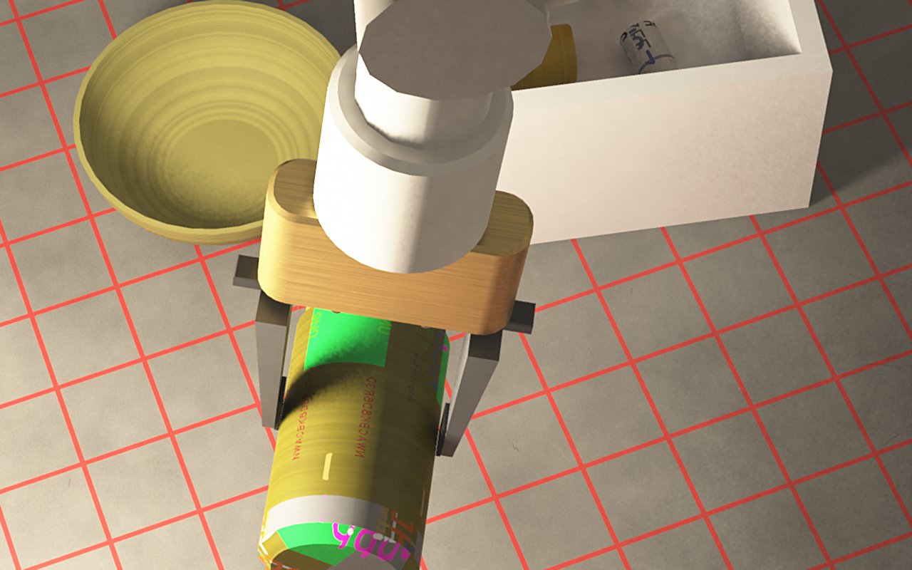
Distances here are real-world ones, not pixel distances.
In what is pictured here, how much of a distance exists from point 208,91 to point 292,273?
0.448 metres

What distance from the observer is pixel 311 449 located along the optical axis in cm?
106.5

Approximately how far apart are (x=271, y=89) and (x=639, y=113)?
22.3cm

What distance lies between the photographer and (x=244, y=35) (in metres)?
1.407

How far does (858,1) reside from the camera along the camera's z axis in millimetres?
1451

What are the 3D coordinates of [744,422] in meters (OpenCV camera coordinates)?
(0.141, 0.067, 1.321)

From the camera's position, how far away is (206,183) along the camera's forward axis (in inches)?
54.84

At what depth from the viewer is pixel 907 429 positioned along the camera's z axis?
131.8 cm

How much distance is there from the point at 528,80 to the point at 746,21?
0.398 ft

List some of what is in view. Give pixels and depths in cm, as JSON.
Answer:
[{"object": "bowl", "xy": [202, 116], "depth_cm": 141.4}]

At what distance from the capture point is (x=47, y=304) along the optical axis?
1.362m

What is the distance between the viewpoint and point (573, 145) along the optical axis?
51.32 inches

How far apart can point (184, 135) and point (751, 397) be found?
326 mm

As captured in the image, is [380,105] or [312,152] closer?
[380,105]

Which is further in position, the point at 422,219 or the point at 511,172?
the point at 511,172

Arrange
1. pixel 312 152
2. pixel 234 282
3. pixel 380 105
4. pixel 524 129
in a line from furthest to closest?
pixel 312 152 → pixel 524 129 → pixel 234 282 → pixel 380 105

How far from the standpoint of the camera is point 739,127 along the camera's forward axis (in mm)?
1311

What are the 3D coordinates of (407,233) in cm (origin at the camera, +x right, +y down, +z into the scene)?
(-1.7, -1.8, 92.5)
